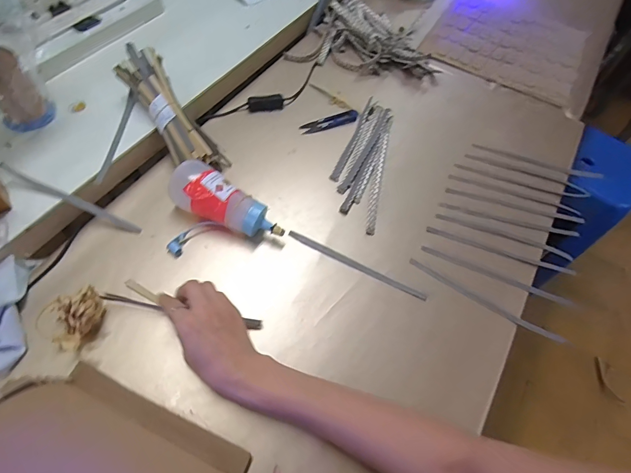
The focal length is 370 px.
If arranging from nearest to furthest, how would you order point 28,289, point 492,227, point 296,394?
point 296,394, point 28,289, point 492,227

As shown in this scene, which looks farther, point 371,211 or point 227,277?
point 371,211

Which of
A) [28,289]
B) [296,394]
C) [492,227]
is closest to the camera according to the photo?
[296,394]

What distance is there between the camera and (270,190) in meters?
0.538

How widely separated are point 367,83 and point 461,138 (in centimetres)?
18.8

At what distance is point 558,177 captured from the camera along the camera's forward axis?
61.2 centimetres

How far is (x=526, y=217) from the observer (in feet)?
1.848

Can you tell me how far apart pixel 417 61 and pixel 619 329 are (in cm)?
127.7

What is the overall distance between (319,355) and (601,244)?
4.707 ft

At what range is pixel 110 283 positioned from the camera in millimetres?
433

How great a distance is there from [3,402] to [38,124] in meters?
0.404

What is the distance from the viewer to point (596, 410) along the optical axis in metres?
1.157

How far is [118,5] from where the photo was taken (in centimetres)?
63.4

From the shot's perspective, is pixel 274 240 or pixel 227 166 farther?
pixel 227 166

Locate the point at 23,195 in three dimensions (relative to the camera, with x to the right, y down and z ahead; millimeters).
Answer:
(-377, -54, 444)

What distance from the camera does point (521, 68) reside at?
0.751 m

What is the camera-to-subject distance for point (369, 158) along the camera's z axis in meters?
0.580

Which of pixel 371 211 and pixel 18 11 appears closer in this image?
pixel 371 211

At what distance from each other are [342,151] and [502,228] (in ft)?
0.827

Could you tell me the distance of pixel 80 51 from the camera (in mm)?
581

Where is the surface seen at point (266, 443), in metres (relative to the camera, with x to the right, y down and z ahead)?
(-0.051, 0.209, 0.371)

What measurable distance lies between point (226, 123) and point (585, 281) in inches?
58.14

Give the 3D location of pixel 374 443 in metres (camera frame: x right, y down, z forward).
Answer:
(0.053, 0.191, 0.349)
